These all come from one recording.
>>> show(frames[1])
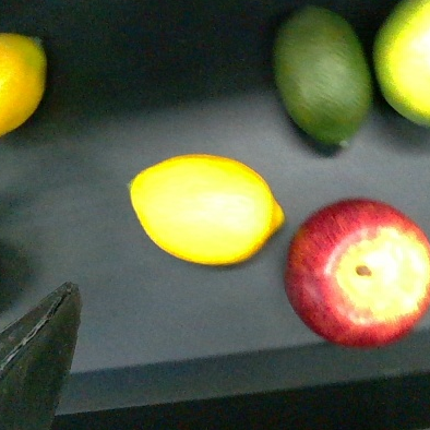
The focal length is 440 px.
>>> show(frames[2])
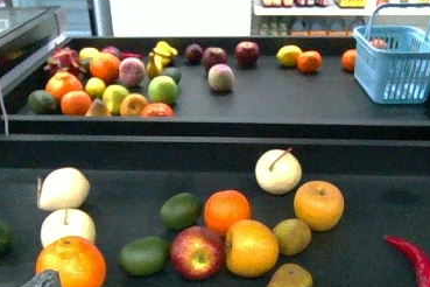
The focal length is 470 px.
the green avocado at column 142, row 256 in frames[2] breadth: 73 mm
